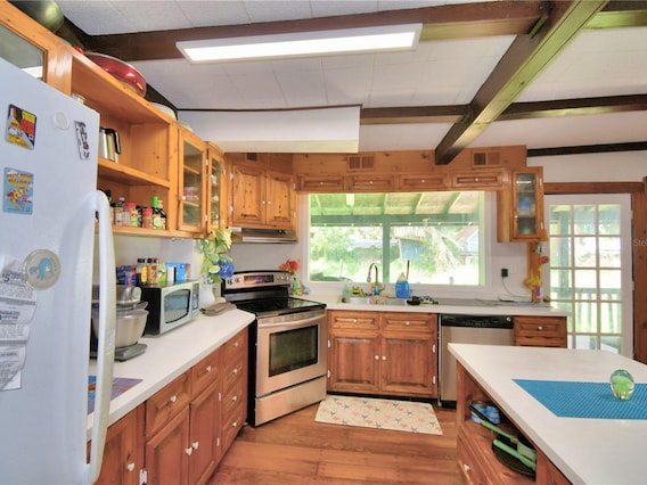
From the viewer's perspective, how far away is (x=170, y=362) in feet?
4.48

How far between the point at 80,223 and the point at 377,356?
278 centimetres

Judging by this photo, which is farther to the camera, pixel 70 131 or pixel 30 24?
pixel 30 24

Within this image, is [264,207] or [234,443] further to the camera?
[264,207]

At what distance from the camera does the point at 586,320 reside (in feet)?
11.0

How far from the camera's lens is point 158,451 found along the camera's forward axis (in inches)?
49.4

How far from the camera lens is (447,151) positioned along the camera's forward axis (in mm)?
2936

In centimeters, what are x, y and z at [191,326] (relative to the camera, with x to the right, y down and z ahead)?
(-90, 57, 199)

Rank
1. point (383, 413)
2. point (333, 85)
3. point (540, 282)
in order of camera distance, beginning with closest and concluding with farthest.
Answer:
1. point (333, 85)
2. point (383, 413)
3. point (540, 282)

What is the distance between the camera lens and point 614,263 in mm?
3328

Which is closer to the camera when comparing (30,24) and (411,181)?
(30,24)

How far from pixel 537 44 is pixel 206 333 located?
2303 mm

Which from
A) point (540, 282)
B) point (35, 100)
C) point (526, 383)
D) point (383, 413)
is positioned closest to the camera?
point (35, 100)

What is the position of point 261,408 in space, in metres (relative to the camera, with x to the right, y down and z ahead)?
(-0.50, 1.33, 2.38)

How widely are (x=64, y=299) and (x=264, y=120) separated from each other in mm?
2085

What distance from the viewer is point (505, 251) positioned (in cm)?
342

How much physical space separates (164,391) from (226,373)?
712mm

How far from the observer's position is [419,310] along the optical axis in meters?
2.92

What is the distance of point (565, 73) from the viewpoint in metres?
1.95

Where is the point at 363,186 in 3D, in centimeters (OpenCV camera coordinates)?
(44, -63, 338)

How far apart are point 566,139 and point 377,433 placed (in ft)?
10.9

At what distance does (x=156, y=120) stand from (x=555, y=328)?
3.64 meters

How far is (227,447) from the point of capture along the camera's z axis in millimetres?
2003
